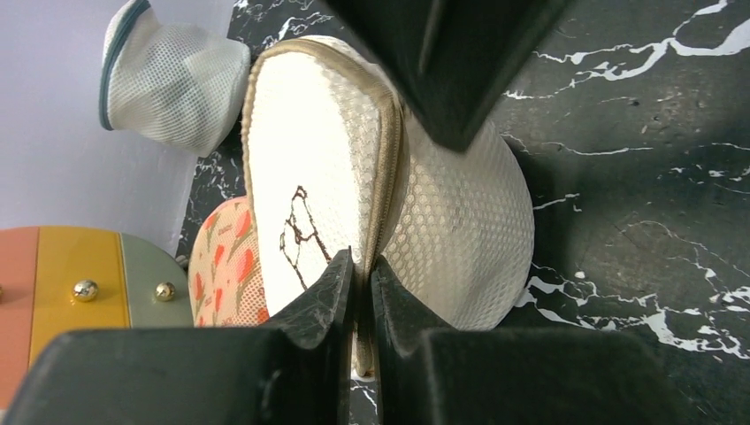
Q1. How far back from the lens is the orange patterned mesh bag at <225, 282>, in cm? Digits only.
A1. 35.0

